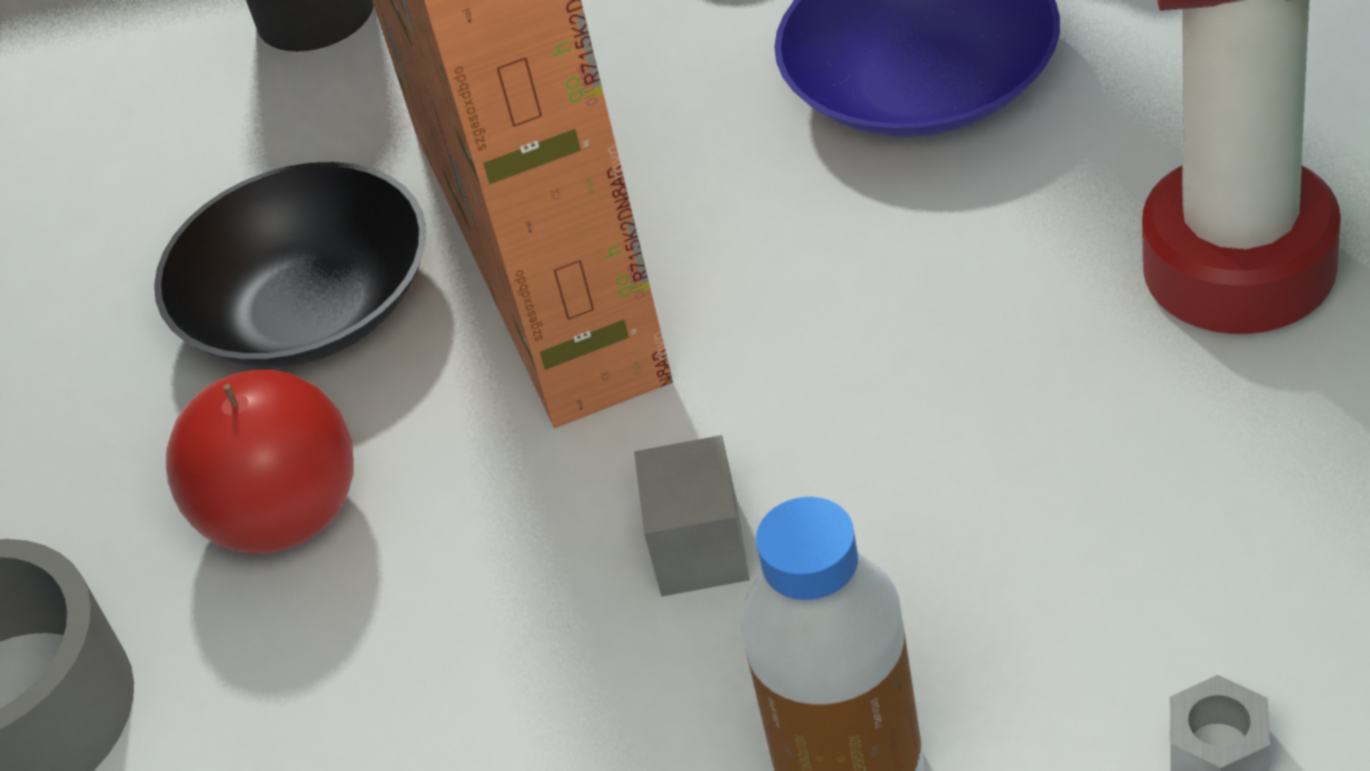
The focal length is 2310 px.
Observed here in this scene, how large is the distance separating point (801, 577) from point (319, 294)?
373 mm

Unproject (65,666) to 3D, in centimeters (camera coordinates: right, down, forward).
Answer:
(-22.1, 10.0, 82.1)

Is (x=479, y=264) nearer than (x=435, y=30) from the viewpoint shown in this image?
No

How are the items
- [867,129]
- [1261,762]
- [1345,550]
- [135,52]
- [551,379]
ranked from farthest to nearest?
[135,52]
[867,129]
[551,379]
[1345,550]
[1261,762]

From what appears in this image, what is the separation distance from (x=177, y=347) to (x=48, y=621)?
15.2 centimetres

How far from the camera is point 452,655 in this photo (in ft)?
2.81

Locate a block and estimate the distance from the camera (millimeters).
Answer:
(691, 516), 835 millimeters

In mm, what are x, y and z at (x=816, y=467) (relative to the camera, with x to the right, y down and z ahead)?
(51, 32, 891)

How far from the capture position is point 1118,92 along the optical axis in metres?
1.01

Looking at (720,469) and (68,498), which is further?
(68,498)

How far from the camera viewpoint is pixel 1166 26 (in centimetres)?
103.3

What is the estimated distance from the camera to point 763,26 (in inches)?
42.46

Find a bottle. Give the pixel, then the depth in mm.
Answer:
[828, 648], 709 mm

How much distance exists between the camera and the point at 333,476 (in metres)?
0.88

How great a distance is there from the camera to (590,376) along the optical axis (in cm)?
91.3

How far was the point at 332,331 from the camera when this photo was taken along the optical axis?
0.98 meters

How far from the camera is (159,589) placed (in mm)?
903

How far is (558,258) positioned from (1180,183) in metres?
0.25

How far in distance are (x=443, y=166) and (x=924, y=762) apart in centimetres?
33.8
